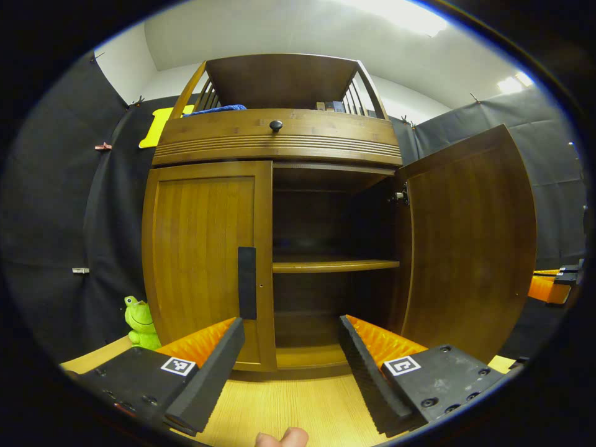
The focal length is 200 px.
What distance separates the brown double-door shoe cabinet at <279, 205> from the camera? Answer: 75.7 centimeters.
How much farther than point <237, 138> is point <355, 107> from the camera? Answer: 24.5 centimeters.
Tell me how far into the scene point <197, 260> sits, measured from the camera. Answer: 35.3 centimeters.
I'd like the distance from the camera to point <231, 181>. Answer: 36.8 centimeters.
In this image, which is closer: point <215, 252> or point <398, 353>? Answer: Point <398, 353>.
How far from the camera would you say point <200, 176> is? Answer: 35.9 centimeters.
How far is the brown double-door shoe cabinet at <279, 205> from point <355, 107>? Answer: 54.1 centimeters.
